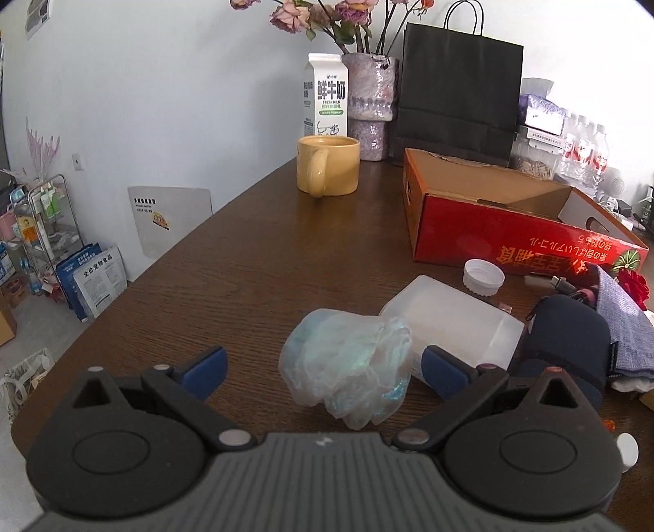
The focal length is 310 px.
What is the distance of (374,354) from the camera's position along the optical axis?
0.433ft

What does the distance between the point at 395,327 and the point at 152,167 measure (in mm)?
1087

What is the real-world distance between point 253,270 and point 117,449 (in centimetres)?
23.9

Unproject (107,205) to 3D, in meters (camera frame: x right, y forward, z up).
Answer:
(-0.964, 1.078, 0.299)

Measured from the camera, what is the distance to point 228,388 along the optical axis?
17.3 centimetres

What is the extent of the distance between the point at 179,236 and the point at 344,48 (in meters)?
0.86

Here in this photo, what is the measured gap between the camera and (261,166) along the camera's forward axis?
822mm

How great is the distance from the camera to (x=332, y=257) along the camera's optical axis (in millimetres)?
301

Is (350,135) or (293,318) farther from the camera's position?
(350,135)

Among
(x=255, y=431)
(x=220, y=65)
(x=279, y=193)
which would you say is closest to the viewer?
(x=255, y=431)

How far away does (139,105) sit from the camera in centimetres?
79.0

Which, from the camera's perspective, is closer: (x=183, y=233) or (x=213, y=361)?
(x=213, y=361)

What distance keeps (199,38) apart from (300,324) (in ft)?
3.02

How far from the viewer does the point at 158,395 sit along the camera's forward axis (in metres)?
0.07

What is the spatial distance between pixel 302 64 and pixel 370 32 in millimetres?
243

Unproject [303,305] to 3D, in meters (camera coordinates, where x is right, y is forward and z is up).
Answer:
(-0.017, 0.240, -0.026)

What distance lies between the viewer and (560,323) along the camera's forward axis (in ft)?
0.53

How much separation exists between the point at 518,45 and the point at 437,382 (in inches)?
25.95

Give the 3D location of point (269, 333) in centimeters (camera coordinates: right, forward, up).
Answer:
(-4.0, 21.4, -4.3)

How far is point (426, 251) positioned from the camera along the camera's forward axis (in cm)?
28.6

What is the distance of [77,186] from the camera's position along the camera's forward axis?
1.07 meters

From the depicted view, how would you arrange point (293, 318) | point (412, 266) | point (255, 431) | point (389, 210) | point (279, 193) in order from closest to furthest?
point (255, 431)
point (293, 318)
point (412, 266)
point (389, 210)
point (279, 193)

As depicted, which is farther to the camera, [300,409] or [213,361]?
[300,409]
